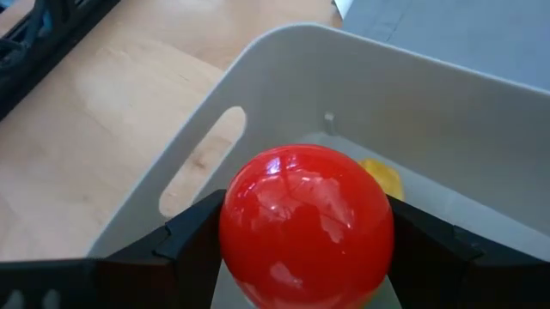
What is the current distance between the fingertips and the glossy round red fruit at (305, 225)? Reply in plain English.
The glossy round red fruit at (305, 225) lies roughly 4 cm from the fingertips.
